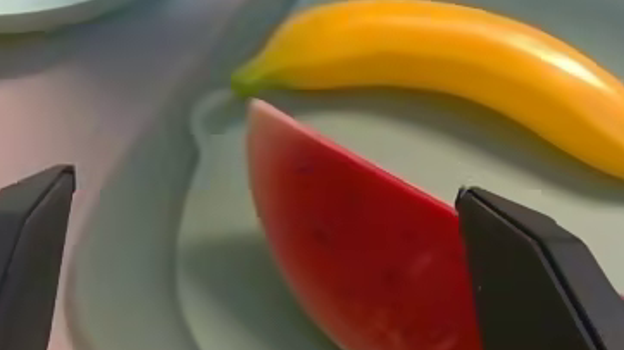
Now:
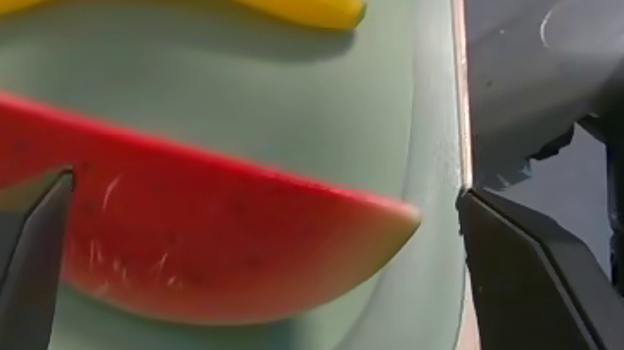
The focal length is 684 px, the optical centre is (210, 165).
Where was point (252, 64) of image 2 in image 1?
[541, 193]
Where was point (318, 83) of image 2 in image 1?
[606, 229]
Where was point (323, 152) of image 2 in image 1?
hidden
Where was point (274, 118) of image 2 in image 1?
hidden
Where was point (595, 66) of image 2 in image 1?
out of view
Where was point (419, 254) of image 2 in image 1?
out of view
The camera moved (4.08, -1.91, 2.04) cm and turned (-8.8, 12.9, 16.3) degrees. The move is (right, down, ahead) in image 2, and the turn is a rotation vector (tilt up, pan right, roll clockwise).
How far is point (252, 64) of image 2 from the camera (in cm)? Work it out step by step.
In image 1: (541, 193)
Lens distortion: small
Corrected for the turn = (541, 193) rotated by (8.8, -12.9, -16.3) degrees = (353, 23)
Shift in x = 353 - 252 = 101 px
Pixels from centre = 353 - 210 = 143 px
Depth = (focal length × move right - pixels from centre × move ahead) / shift = (684 × 4.08 - 143 × 2.04) / 101 = (2790.72 - 291.72) / 101 = 2499 / 101 = 24.7 cm
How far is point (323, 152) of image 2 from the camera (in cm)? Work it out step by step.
In image 1: hidden, so can't triangulate
Depth by eye ≈ 22.6 cm
